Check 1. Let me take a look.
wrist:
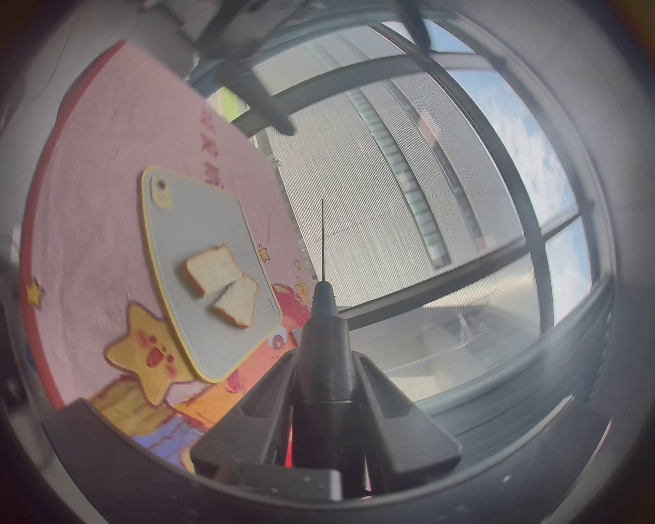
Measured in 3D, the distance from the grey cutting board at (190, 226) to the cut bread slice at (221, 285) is 0.083 m.
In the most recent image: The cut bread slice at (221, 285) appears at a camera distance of 0.190 m.
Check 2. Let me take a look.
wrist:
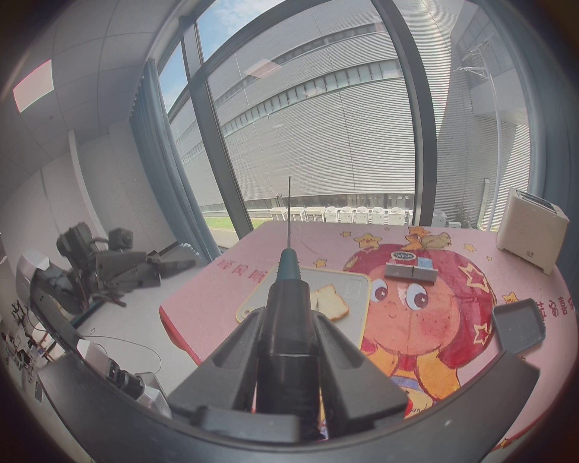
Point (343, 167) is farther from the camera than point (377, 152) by 0.143 m.
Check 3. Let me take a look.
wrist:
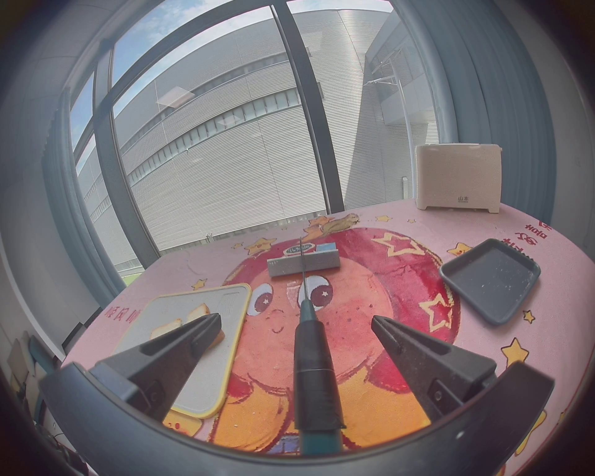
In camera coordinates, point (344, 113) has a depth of 0.647 m.
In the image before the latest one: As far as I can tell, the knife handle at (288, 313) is 0.075 m from the camera.
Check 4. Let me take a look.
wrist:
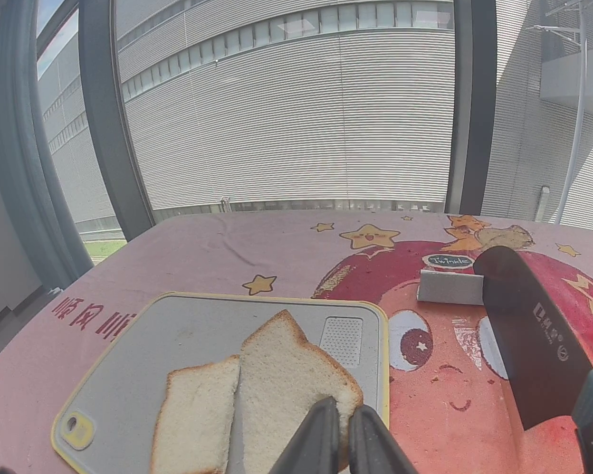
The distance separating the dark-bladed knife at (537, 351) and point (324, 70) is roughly 0.879 m.
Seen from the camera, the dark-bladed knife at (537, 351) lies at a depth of 0.089 m.
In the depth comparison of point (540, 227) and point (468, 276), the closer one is point (468, 276).
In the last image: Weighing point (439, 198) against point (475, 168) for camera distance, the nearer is point (475, 168).
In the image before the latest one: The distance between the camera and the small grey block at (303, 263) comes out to 0.248 m.
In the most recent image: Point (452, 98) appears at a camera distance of 0.616 m.
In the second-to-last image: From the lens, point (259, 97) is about 0.637 m away.
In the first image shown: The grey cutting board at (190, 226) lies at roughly 0.181 m from the camera.
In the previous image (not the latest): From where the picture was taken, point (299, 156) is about 0.770 m away.
